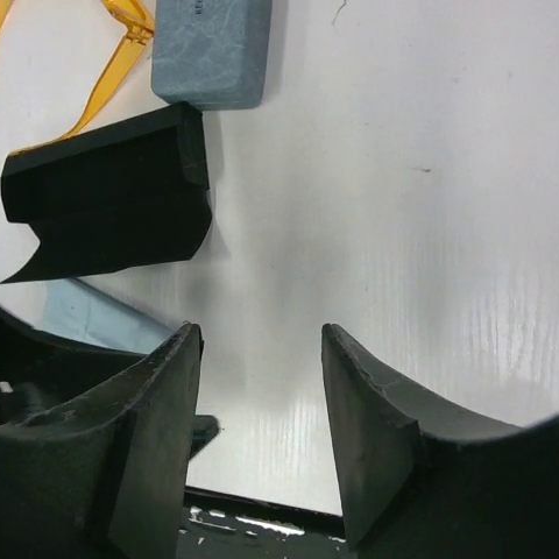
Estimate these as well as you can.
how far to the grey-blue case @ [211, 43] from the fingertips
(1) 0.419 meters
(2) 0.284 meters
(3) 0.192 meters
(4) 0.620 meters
(3)
